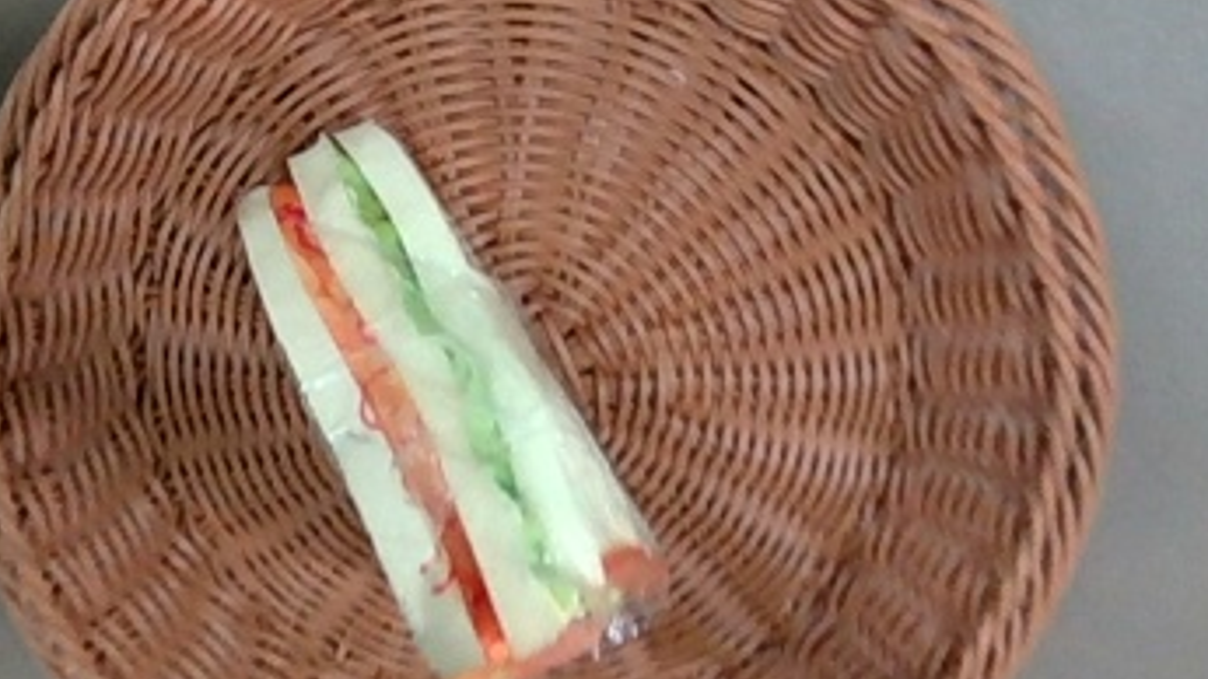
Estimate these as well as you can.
Would the sandwich slide through a gap that the basket at pixel (765,173) only barely fits through?
yes
Is it false that the sandwich is bigger than the basket at pixel (765,173) in real life?
yes
